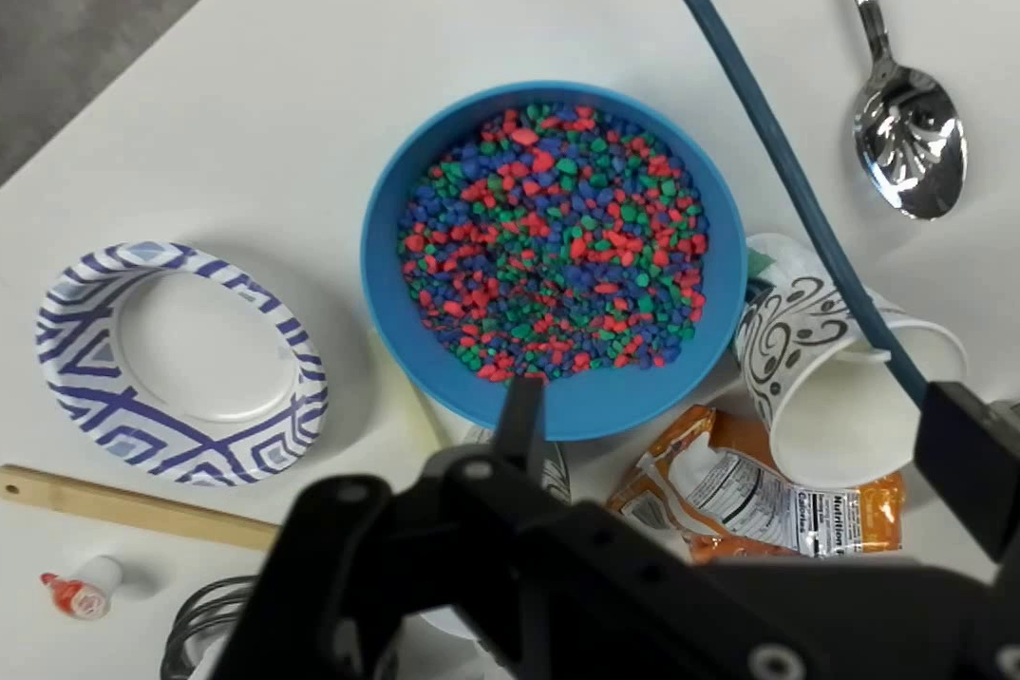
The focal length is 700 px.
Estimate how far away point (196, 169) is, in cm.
36.1
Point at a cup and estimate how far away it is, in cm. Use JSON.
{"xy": [837, 410], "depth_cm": 32.2}
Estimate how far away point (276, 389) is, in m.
0.42
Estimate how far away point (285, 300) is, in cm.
39.4
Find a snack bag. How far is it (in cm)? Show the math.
Location: (706, 488)
Opposite edges: (640, 459), (884, 550)
Span in the image = √((884 - 640)² + (550 - 459)²) = 260 px
Physical span ≈ 14.5 cm
Distance = focal length × physical span / span in the image = 700 × 14.5 / 260 = 39.0 cm
